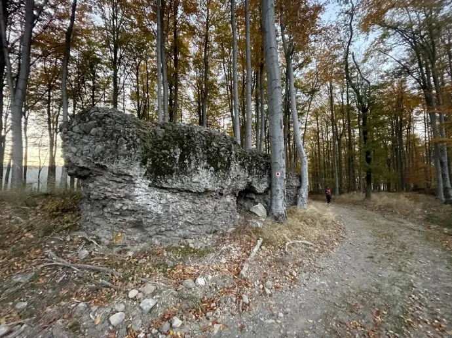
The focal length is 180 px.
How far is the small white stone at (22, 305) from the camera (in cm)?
247.3
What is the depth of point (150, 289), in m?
2.861
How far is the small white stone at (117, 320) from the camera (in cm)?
242.2
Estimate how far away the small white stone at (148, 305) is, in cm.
262.1
